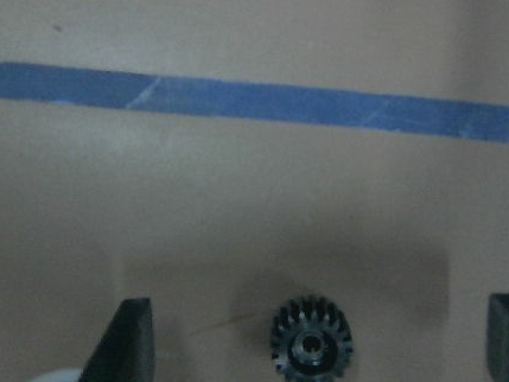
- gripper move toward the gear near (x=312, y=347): 0.1 in left; 0.3 in down; 0.4 in back
